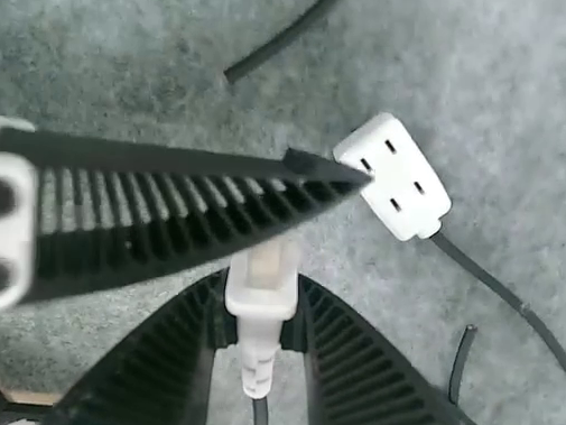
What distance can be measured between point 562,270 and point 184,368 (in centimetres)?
21.4

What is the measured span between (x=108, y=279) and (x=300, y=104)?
0.15 metres

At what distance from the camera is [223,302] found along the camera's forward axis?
115mm

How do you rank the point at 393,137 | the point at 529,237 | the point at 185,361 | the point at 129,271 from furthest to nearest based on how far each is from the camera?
the point at 529,237
the point at 393,137
the point at 185,361
the point at 129,271

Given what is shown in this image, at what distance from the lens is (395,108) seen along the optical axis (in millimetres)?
214

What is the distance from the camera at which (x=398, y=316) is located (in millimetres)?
249

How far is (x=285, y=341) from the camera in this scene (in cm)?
11.9

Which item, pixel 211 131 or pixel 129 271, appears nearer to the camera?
pixel 129 271

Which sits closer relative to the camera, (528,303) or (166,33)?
(166,33)

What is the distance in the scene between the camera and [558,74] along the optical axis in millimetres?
212

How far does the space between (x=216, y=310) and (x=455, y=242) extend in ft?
0.51

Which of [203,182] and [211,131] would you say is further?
[211,131]

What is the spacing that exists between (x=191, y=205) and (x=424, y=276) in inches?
7.03

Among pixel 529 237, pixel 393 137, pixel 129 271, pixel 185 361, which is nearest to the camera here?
pixel 129 271

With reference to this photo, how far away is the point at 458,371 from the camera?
26.1cm

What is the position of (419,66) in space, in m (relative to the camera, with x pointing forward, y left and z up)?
(0.208, -0.057, 0.061)

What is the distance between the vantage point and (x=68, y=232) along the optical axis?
7.7 centimetres

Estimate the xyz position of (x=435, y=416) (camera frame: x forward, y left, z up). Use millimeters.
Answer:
(82, -25, -33)

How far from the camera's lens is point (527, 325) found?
0.832 ft

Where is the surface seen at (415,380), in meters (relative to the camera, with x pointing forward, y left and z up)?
(0.090, -0.024, -0.030)

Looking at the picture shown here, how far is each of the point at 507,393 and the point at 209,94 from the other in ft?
0.71

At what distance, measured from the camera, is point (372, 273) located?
0.788 ft

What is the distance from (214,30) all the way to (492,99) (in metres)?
0.12
